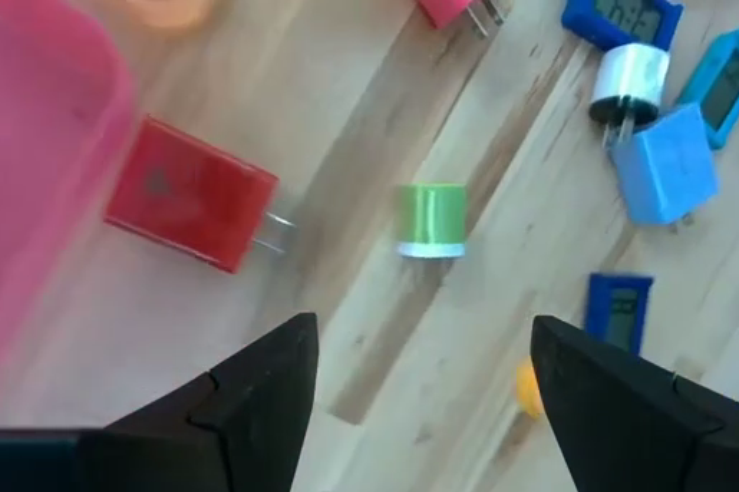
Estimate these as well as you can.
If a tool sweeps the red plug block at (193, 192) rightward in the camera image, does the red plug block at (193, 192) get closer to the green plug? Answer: yes
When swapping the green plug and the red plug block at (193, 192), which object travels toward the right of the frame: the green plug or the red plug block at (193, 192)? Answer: the red plug block
